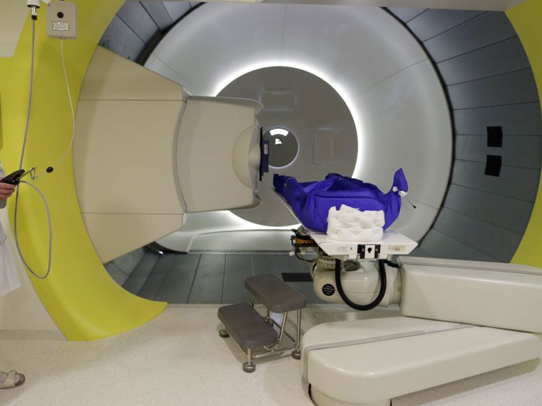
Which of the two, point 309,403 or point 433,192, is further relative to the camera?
point 433,192

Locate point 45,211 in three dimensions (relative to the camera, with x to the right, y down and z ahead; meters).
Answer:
(-1.31, 0.05, 2.07)

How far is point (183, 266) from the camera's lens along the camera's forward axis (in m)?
3.61

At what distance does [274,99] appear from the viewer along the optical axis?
12.1 feet

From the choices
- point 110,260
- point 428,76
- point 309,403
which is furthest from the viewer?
point 428,76

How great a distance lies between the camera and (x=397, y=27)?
363 centimetres

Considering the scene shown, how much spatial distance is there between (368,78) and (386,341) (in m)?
2.75

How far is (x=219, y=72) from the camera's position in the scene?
11.6 feet

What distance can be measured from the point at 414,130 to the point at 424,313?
2.34 m

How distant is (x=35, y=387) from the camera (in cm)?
181

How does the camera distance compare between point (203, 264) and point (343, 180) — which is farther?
point (203, 264)

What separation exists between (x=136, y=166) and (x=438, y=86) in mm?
3075

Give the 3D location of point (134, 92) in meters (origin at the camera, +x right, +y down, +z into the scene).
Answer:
(-0.90, -0.73, 2.36)

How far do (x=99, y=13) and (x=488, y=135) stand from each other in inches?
133

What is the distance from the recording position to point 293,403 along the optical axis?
180 cm

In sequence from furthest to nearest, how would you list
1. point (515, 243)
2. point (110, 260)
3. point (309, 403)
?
point (515, 243), point (110, 260), point (309, 403)

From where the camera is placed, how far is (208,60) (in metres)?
3.43

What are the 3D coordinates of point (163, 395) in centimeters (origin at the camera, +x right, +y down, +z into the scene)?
(-52, 93, 181)

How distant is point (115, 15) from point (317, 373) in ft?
9.58

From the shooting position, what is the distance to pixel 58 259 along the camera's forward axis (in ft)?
6.98

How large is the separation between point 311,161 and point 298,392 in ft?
7.85

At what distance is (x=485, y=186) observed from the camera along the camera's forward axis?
3.56 metres

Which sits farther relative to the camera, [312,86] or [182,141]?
[312,86]
